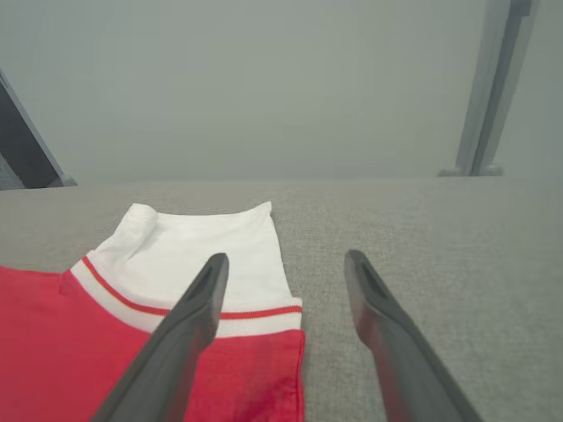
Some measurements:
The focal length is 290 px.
camera-nearest of point (297,285) and the metal post at (494,88): Point (297,285)
the white sleeve at (200,234) distance from lens: 22 centimetres
point (353,21) depth (from camera): 43 centimetres
depth at point (104,152): 65 centimetres
